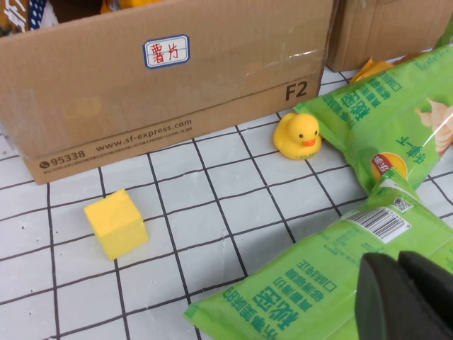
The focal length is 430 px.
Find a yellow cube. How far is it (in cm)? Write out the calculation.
Position in the image: (115, 219)
Edges: (105, 198), (130, 250)
Size in pixels = √((130 - 105)² + (250 - 198)²) = 58 px
True size ≈ 4.8 cm
Depth = focal length · true size / size in pixels = 430 · 4.8 / 58 = 35.6 cm
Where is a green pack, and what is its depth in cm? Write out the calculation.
Position in the image: (387, 120)
Edges: (372, 76), (416, 186)
Size in pixels = √((416 - 372)² + (186 - 76)²) = 118 px
True size ≈ 10.2 cm
Depth = focal length · true size / size in pixels = 430 · 10.2 / 118 = 37.2 cm
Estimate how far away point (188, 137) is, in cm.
43.5
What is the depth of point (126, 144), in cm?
40.5
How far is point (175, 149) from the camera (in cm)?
43.0
